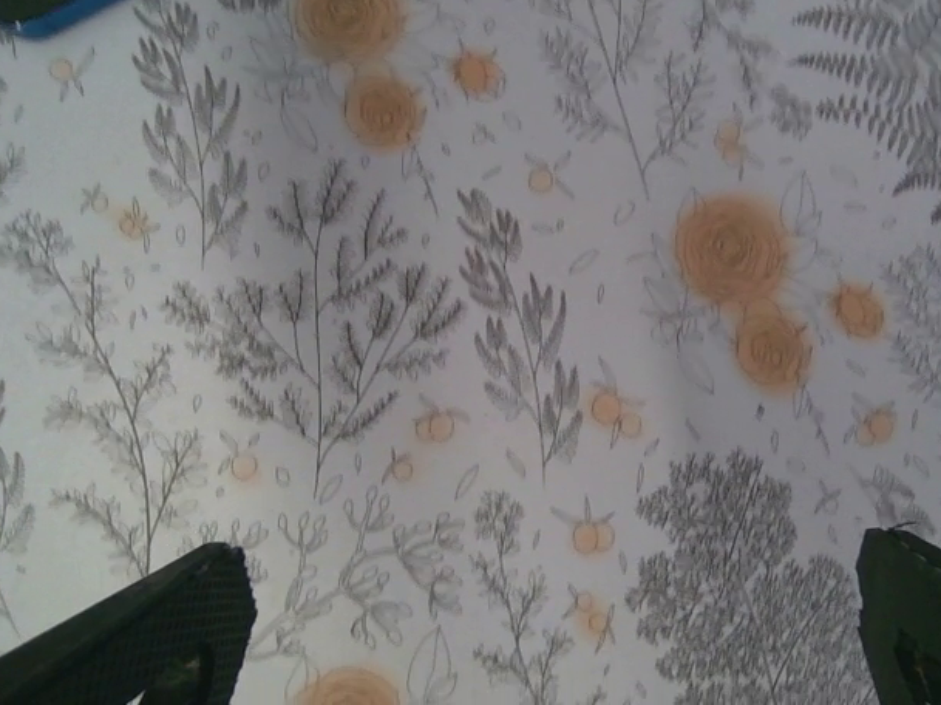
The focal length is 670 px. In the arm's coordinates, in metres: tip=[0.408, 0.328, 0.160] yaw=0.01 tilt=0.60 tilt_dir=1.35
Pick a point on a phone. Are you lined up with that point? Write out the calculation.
Phone: at (44, 5)
Spot straight below the gripper: (501, 490)
Gap right in the image ≈ -0.164 m
Gap up in the image ≈ 0.171 m
Image right, in the arm's axes = (cos(yaw), sin(yaw)) = (cos(0.01), sin(0.01)) = (1.000, 0.010)
Image up, in the arm's axes = (-sin(yaw), cos(yaw)) = (-0.010, 1.000)
Move = gap right × image right + gap up × image up = -0.164 × (1.000, 0.010) + 0.171 × (-0.010, 1.000) = (-0.166, 0.169) m
Goal = tip + move = (0.408, 0.328) + (-0.166, 0.169) = (0.242, 0.497) m
Length of the move = √((-0.166)² + 0.169²) = 0.237 m
Lined up (within 0.02 m)? 0.237 ≥ 0.02, so no
